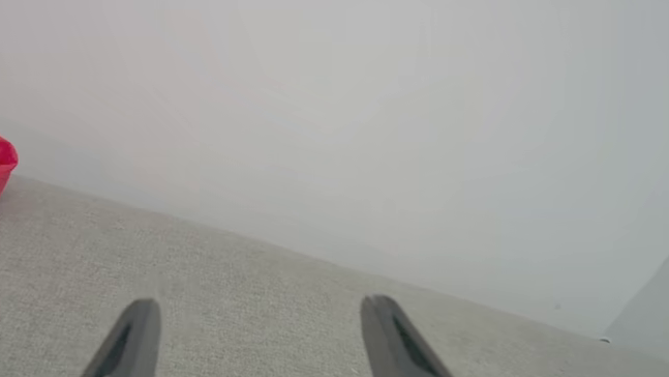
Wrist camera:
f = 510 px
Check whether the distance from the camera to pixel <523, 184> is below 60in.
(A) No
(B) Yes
B
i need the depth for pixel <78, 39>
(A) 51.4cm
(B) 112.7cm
A
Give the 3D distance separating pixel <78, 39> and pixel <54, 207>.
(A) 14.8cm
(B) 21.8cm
B
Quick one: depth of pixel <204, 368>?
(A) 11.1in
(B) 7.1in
A
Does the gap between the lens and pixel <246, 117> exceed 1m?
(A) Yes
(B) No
B
